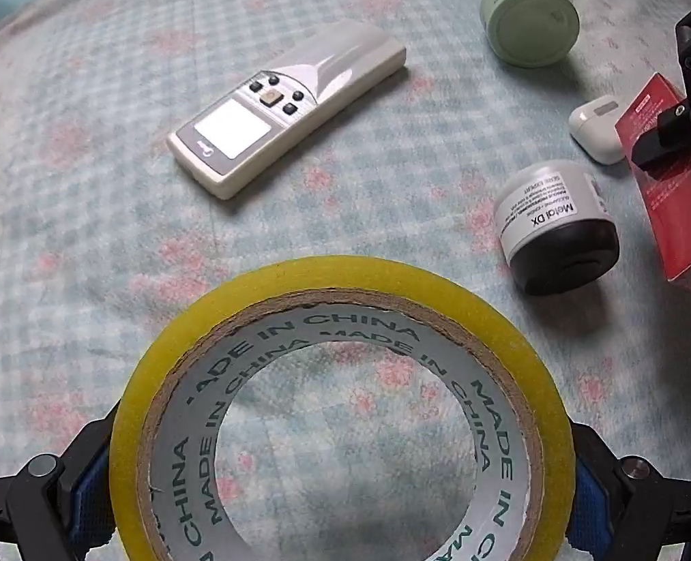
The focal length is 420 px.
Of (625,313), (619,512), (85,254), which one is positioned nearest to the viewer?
(619,512)

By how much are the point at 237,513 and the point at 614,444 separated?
0.17 meters

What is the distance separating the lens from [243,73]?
10.01 inches

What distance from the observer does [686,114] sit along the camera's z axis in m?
0.11

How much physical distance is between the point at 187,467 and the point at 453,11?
0.35m

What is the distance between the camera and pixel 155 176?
22.2 cm

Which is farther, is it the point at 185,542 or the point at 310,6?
the point at 310,6

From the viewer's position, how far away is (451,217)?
0.681 ft

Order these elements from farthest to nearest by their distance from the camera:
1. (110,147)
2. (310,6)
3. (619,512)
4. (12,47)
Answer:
(12,47) > (310,6) > (110,147) > (619,512)

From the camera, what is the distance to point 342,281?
0.267 ft

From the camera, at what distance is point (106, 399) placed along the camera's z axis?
175mm

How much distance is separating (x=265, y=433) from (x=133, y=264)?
0.11m

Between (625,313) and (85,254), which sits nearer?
(625,313)

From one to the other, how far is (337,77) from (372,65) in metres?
0.02

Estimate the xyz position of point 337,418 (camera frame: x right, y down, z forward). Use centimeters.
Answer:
(-0.3, 5.9, 17.2)

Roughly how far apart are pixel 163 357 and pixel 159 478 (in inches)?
1.15

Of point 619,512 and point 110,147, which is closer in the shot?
point 619,512

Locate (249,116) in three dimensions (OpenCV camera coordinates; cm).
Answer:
(-5.4, -9.1, 21.8)

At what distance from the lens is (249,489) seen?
0.16 m

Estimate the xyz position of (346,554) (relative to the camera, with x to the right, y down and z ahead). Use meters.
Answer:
(0.001, 0.114, 0.147)

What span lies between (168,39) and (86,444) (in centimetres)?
31.9

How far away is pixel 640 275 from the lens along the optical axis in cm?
19.1

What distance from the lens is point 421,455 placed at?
0.539 ft
